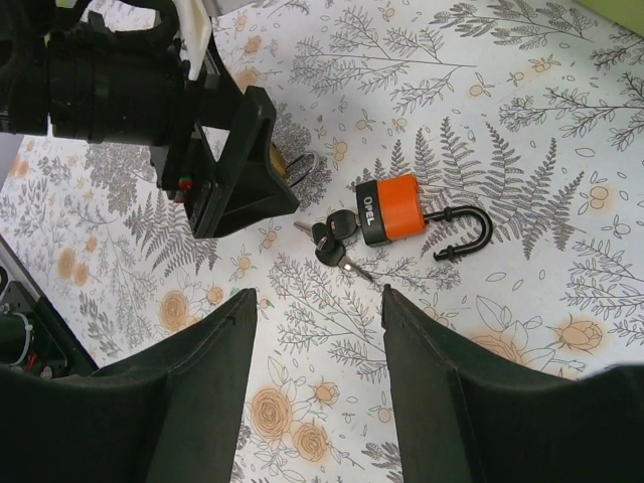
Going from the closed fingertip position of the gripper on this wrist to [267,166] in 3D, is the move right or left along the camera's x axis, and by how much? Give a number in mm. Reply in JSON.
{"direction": "left", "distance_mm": 31}

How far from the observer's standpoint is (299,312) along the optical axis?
31.9cm

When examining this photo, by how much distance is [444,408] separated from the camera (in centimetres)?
7.3

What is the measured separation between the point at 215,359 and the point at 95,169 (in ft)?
1.661

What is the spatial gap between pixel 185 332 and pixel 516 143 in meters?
0.243

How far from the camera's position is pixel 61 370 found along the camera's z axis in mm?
463

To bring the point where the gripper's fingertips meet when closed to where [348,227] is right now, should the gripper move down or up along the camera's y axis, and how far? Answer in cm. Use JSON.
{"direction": "up", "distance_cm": 3.2}

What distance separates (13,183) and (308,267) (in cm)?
57.0

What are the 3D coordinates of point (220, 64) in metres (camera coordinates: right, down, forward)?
(-0.075, -0.134, 0.291)

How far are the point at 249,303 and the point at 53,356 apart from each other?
470mm

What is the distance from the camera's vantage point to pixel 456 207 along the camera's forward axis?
0.865ft

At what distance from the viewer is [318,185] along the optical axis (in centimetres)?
33.0

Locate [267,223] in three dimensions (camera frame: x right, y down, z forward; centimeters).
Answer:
(-4.9, -1.9, 35.0)

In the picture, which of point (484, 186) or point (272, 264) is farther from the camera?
point (272, 264)

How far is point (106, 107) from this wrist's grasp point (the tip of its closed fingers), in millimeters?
149

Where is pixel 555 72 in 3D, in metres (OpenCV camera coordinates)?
(0.151, -0.112, 0.252)

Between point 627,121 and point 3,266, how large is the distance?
2.487ft

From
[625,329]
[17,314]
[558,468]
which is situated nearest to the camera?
[558,468]

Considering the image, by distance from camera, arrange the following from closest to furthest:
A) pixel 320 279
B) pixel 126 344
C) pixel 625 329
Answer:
pixel 625 329, pixel 320 279, pixel 126 344

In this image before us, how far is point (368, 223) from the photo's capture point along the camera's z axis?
27.5 cm

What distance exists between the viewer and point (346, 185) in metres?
0.316

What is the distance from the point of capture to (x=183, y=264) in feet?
1.294

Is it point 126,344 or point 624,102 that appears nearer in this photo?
point 624,102

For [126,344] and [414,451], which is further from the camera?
[126,344]

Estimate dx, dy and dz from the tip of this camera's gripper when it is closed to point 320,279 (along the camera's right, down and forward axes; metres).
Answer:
(0.000, 0.007, 0.165)

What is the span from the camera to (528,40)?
264 millimetres

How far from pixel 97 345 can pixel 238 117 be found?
14.48 inches
